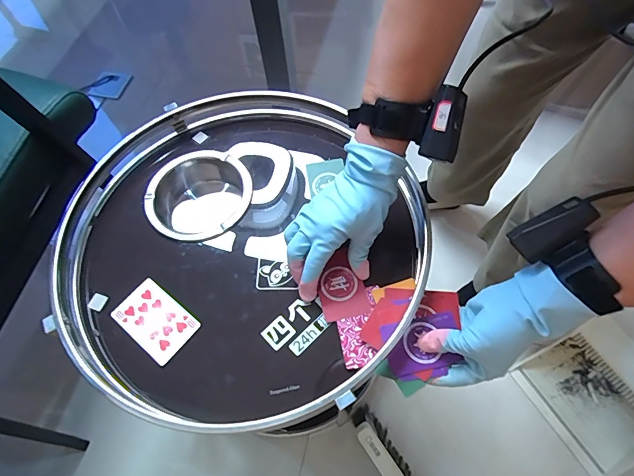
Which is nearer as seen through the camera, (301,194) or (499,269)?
(499,269)

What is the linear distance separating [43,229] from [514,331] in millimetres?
723

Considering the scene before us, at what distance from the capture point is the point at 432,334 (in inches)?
15.97

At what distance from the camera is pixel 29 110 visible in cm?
59.8

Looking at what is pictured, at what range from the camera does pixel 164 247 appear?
49.3 cm

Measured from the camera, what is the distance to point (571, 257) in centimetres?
34.0

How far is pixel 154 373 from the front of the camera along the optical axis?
41.8cm

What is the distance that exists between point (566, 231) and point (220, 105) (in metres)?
0.467

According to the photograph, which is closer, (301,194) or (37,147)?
(37,147)

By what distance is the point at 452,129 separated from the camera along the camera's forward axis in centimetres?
36.7

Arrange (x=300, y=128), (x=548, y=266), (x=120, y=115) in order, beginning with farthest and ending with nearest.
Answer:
1. (x=120, y=115)
2. (x=300, y=128)
3. (x=548, y=266)

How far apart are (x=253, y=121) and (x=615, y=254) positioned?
0.482 m

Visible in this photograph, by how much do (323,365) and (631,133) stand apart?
445 mm

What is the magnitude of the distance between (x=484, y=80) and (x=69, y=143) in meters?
0.719

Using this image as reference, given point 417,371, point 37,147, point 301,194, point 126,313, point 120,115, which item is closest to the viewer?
point 417,371

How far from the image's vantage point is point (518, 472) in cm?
79.3

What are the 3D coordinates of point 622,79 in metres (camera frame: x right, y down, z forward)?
(0.388, -0.201, 0.489)

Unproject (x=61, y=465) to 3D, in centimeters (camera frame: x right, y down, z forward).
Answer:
(-56.1, 49.9, 84.5)

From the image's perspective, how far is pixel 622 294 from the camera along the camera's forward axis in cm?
31.6

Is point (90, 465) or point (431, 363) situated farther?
point (90, 465)

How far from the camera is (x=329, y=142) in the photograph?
1.838 feet

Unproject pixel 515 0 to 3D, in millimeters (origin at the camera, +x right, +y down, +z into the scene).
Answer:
(269, -321, 521)

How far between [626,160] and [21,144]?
846mm
